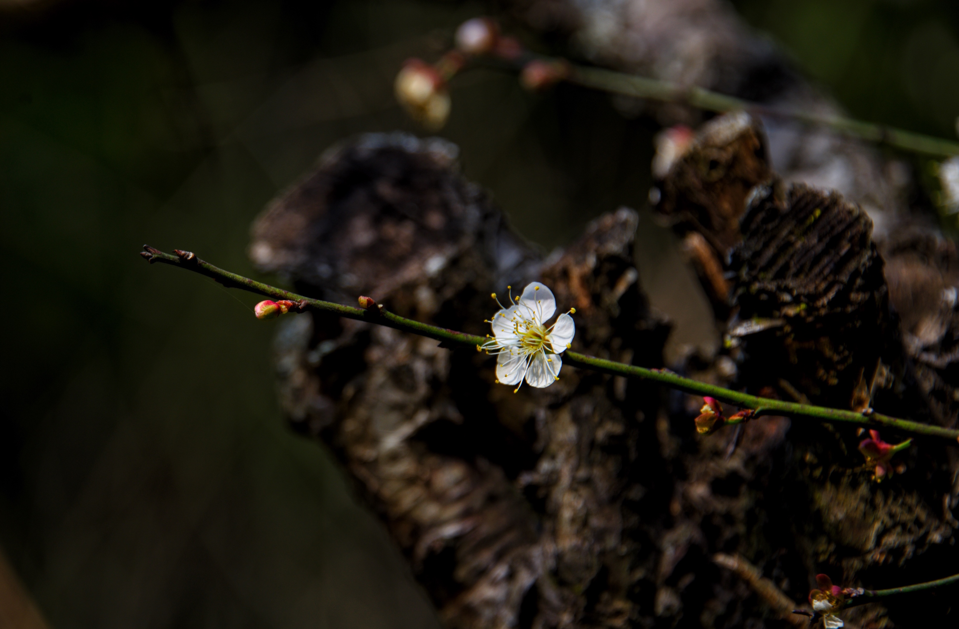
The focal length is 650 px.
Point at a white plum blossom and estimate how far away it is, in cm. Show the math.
Position in the image: (529, 338)
Edge pixels: (514, 392), (541, 284)
Size in the image = √((541 − 514)² + (392 − 284)²) = 111 px
Actual size ≈ 2.4 cm
Distance from the camera = focal length × actual size / size in the image = 650 × 2.4 / 111 = 14.1 cm
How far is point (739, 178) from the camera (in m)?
0.17
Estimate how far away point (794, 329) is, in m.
0.15
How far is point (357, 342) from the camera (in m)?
0.20
